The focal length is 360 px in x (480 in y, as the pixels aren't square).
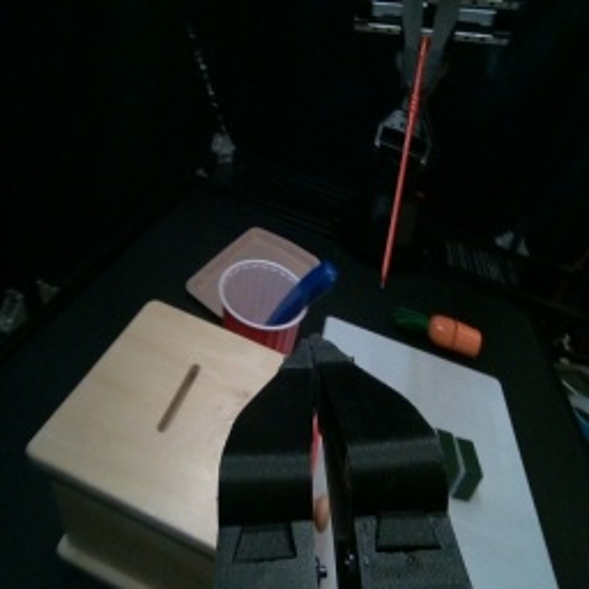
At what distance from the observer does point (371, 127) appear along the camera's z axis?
2.622ft

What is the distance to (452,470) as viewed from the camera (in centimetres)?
36.3
